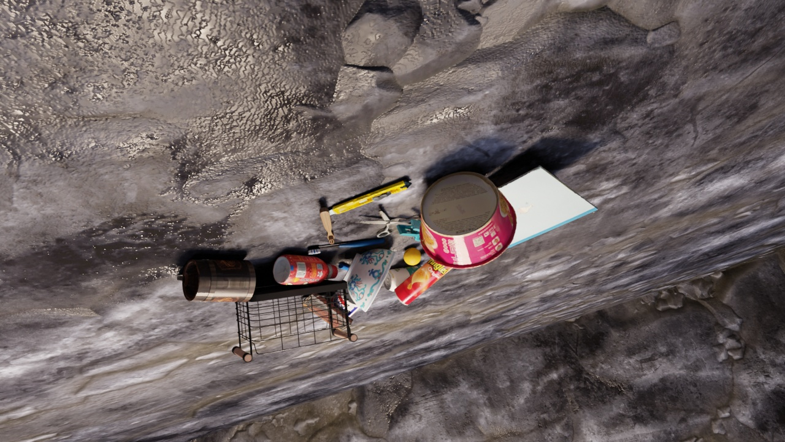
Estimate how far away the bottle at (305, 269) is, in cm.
114.7
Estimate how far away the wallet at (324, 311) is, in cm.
137.8
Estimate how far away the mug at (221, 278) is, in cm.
104.7
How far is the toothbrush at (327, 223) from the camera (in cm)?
102.2
